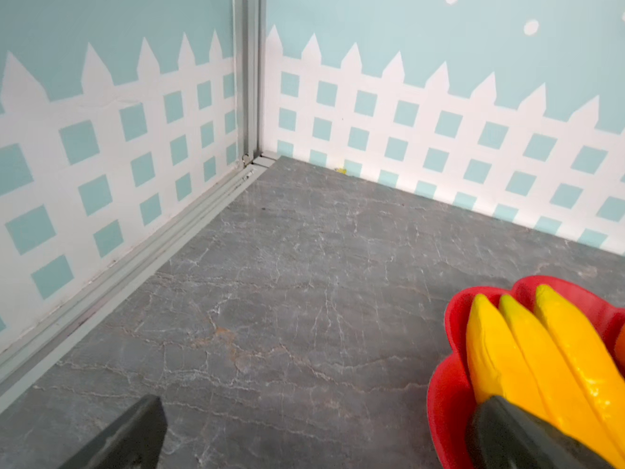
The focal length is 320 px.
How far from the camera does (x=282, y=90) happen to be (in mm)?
493

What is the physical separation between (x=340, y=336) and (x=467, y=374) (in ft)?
0.314

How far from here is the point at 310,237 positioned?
13.90 inches

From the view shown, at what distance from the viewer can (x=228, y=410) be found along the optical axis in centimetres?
20.8

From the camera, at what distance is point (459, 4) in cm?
37.1

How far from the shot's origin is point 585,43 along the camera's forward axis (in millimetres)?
350

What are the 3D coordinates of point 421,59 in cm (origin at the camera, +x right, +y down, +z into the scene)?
(14.4, -21.5, 41.1)

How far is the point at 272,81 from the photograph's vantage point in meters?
0.491

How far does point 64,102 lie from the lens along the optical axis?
0.853 feet

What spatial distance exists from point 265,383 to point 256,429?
0.094 ft

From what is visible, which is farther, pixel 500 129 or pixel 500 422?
pixel 500 129

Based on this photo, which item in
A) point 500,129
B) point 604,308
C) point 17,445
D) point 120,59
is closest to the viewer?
point 17,445

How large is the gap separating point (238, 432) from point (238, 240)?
0.178 meters

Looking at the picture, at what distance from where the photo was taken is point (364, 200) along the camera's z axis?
427mm

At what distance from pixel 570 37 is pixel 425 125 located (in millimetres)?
175

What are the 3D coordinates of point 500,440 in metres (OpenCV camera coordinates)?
(0.050, 0.051, 0.083)

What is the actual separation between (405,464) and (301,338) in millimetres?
105

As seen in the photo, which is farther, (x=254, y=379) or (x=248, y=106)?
(x=248, y=106)

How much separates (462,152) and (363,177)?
0.151m

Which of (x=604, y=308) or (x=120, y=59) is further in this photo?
(x=120, y=59)

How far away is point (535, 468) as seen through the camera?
7.0 centimetres

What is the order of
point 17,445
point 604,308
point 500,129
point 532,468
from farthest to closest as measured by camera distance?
point 500,129 > point 604,308 > point 17,445 > point 532,468

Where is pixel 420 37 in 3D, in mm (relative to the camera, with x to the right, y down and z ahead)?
(138, -234, 400)
